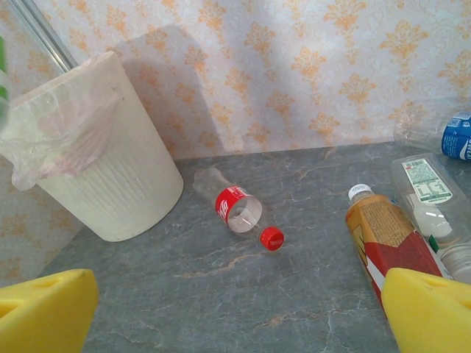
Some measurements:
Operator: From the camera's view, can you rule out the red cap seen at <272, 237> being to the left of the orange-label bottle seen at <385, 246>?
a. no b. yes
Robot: a. no
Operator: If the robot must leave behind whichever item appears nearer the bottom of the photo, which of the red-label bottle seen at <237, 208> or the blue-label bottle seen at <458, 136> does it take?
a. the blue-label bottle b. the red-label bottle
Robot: a. the blue-label bottle
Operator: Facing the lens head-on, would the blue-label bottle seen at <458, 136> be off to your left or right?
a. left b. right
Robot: a. left
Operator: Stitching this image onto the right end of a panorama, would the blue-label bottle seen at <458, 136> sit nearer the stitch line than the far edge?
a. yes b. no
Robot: b. no
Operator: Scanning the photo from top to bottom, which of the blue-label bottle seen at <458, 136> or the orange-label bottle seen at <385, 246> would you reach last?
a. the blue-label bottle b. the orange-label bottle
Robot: b. the orange-label bottle
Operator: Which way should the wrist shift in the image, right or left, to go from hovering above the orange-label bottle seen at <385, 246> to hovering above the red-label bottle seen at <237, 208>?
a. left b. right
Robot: a. left
